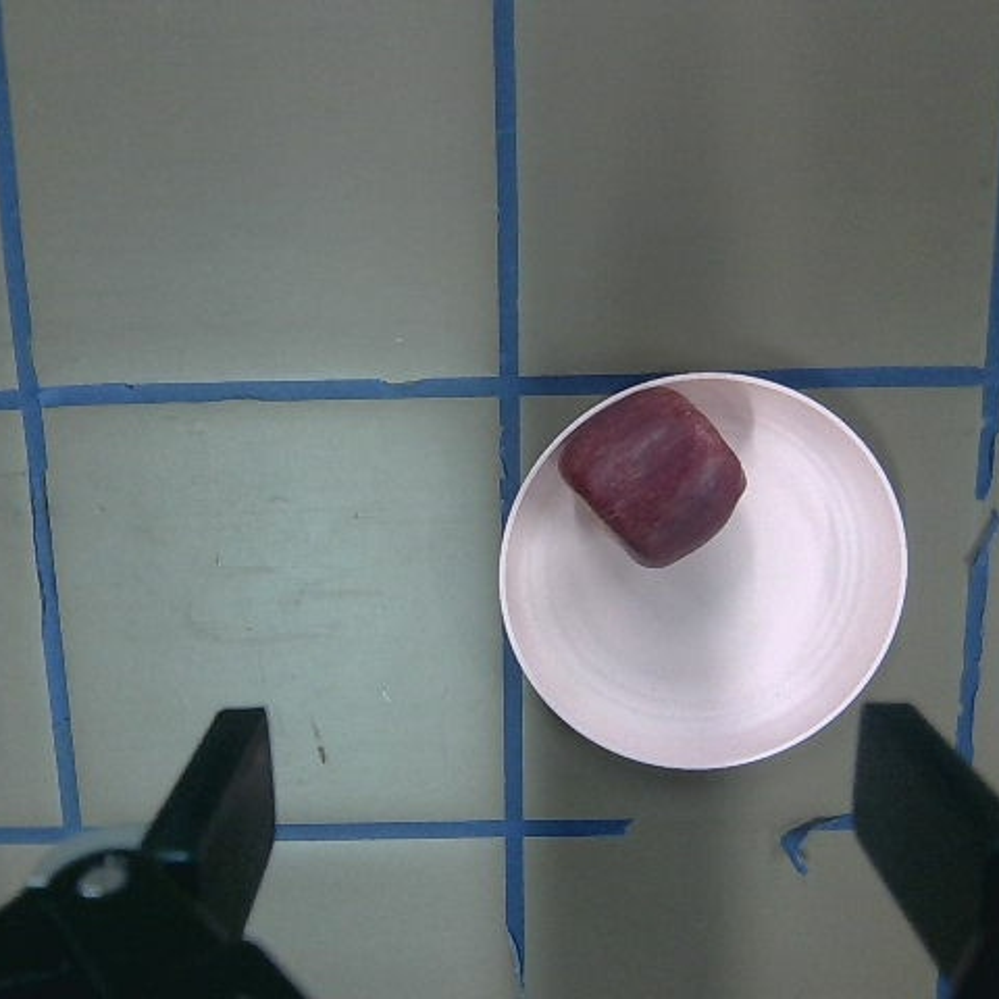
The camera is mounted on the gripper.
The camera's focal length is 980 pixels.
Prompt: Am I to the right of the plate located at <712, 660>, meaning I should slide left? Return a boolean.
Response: false

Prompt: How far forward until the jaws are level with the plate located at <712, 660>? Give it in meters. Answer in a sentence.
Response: Counting only the direction the gripper points, the plate located at <712, 660> is ahead of the jaw tips by 0.327 m.

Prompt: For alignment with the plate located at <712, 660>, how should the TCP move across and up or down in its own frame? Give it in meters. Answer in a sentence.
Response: The in-plane displacement from the gripper axis to the plate located at <712, 660> amounts to 0.095 m to the right and 0.115 m down.

